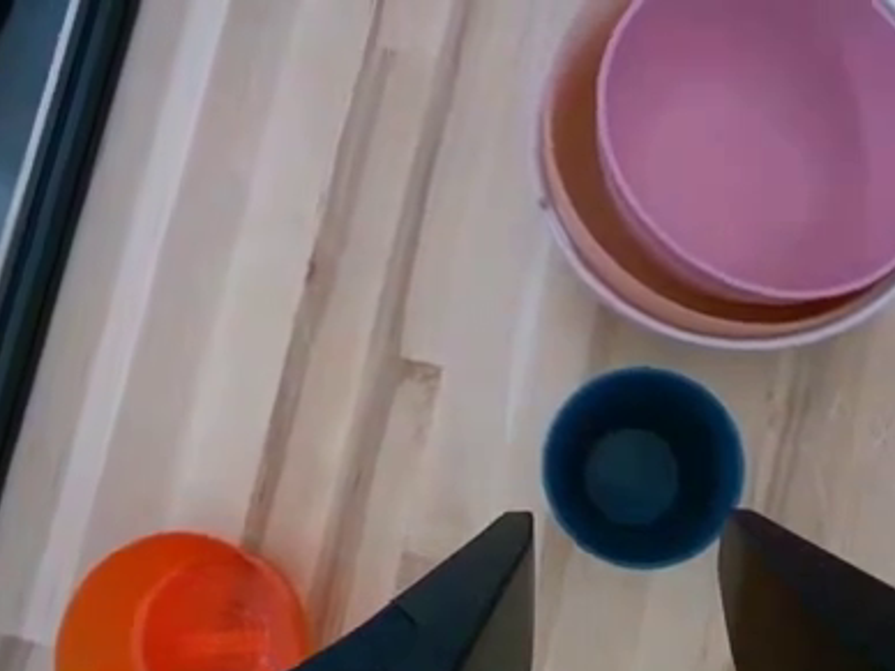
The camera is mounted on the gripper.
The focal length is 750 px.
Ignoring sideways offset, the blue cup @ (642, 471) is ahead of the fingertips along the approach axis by 25.4 cm.
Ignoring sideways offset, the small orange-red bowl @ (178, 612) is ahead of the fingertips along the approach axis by 24.4 cm.
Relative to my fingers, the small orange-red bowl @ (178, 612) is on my left.
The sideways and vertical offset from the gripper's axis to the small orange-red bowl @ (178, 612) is 21.0 cm to the left and 17.8 cm down.
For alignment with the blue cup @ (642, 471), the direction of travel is right.
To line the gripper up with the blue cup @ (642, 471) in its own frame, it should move 3.8 cm to the right and 9.9 cm down.
